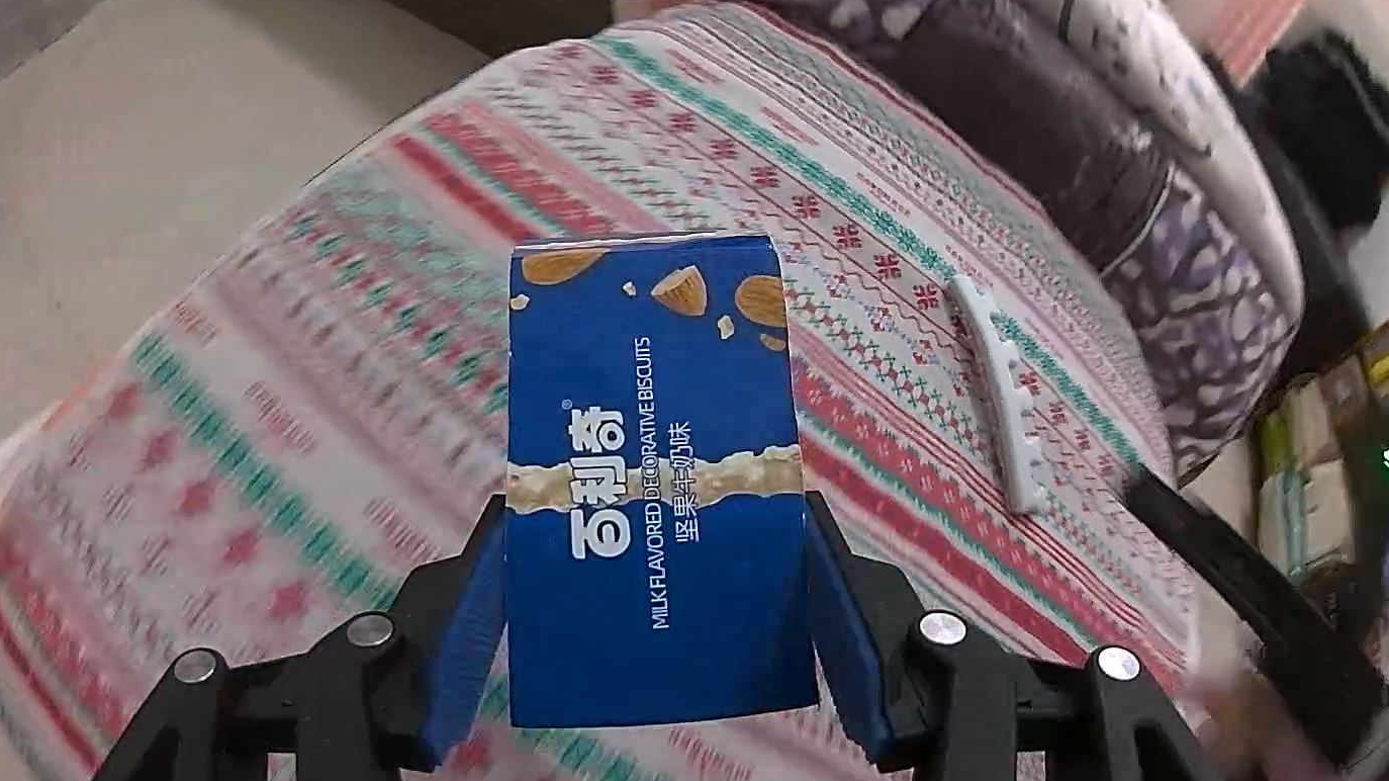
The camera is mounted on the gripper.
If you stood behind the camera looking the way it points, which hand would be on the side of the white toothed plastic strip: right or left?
Right
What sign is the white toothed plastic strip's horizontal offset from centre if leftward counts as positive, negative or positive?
Negative
